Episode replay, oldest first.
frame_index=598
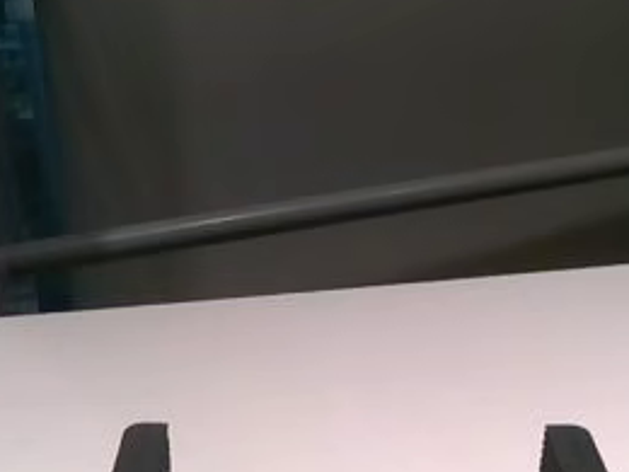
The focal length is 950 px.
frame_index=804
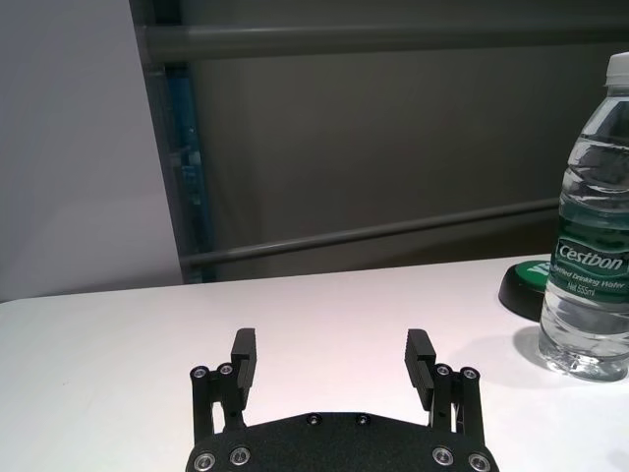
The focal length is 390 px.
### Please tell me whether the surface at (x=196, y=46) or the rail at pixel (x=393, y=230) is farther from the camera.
rail at pixel (x=393, y=230)

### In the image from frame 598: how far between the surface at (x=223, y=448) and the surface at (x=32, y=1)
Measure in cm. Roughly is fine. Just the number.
58

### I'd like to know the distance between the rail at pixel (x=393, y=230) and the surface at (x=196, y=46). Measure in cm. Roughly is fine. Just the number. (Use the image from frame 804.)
51

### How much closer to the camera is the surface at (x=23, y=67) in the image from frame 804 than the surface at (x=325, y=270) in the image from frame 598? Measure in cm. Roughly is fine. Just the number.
56

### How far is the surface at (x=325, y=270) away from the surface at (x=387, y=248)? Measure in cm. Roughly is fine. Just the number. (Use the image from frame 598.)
7

